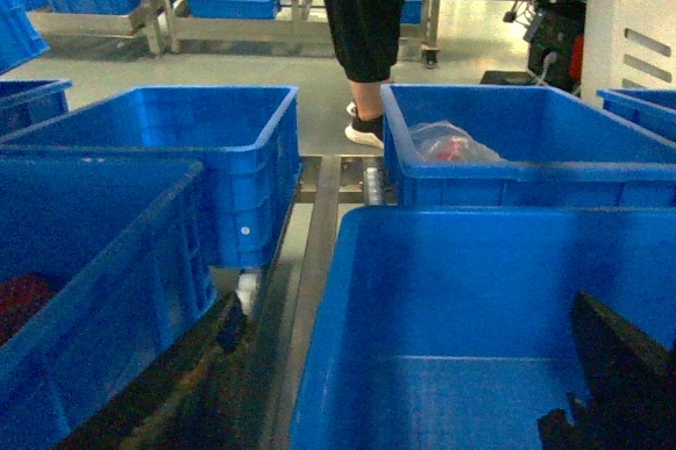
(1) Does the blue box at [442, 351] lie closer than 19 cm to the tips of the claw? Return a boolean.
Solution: false
